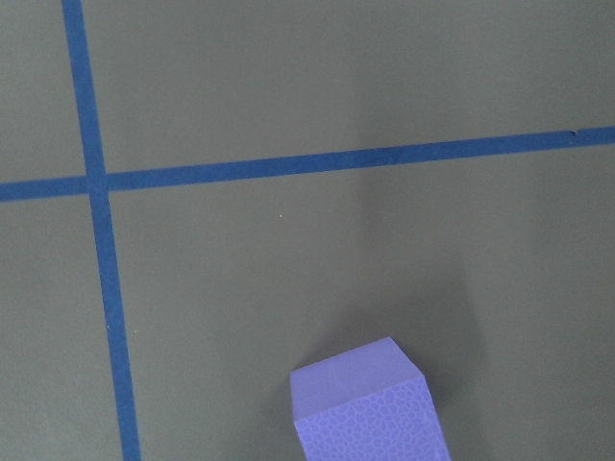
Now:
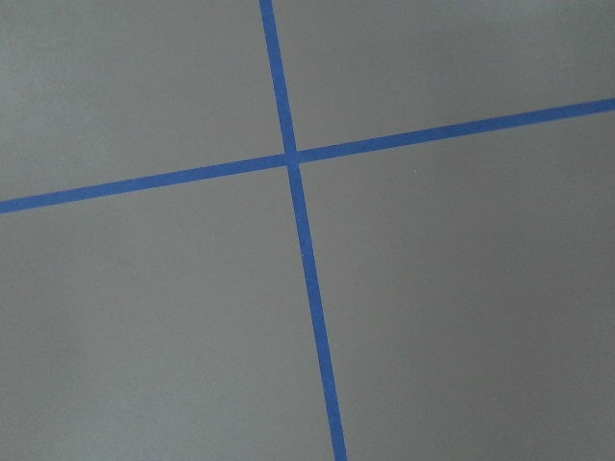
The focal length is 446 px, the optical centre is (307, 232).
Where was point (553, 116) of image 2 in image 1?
[481, 151]
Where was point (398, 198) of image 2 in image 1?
[254, 252]
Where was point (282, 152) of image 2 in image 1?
[83, 174]
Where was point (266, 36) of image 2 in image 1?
out of view
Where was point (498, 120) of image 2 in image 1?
[404, 150]
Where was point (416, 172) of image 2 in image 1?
[283, 216]
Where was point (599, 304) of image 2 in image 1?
[514, 410]
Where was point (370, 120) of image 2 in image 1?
[220, 134]
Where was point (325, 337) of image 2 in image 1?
[139, 441]
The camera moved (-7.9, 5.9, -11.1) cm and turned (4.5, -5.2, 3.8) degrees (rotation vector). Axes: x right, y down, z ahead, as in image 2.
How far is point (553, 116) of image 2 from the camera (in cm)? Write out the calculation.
Same point in image 1: (481, 151)
Lens distortion: small
Corrected for the turn = (481, 151) rotated by (-4.5, 5.2, -3.8) degrees = (522, 171)
Parallax in y = 171 - 116 = 55 px
Pixels from centre = 171 - 232 = -61 px
Depth = (focal length · move down - pixels from centre · move ahead) / parallax = (446 · 5.9 - (-61) · (-11.1)) / 55 = (2631.4 - 677.1) / 55 = 1954.3 / 55 = 35.5 cm
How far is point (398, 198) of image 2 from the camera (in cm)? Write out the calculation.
Same point in image 1: (254, 252)
Lens distortion: small
Corrected for the turn = (254, 252) rotated by (-4.5, 5.2, -3.8) degrees = (297, 289)
Parallax in x = 297 - 398 = -101 px
Pixels from centre = 297 - 307 = -10 px
Depth = (focal length · move right - pixels from centre · move ahead) / parallax = (446 · (-7.9) - (-10) · (-11.1)) / (-101) = (-3523.4 - 111) / (-101) = -3634.4 / (-101) = 36.0 cm
